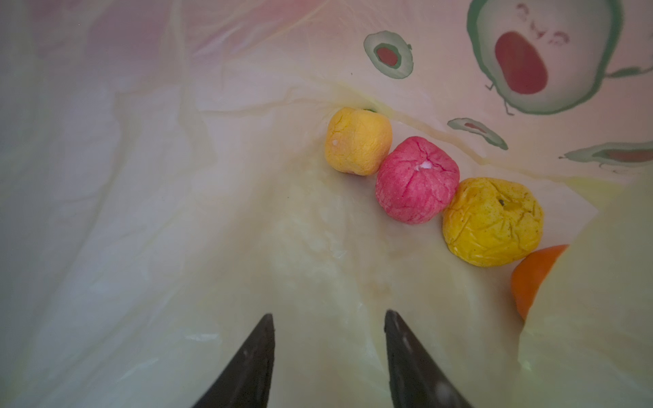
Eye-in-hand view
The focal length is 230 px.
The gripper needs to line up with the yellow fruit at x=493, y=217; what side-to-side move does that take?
For the yellow fruit at x=493, y=217: 12.2 cm to the right.
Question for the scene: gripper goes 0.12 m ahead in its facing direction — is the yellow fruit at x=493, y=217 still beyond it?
no
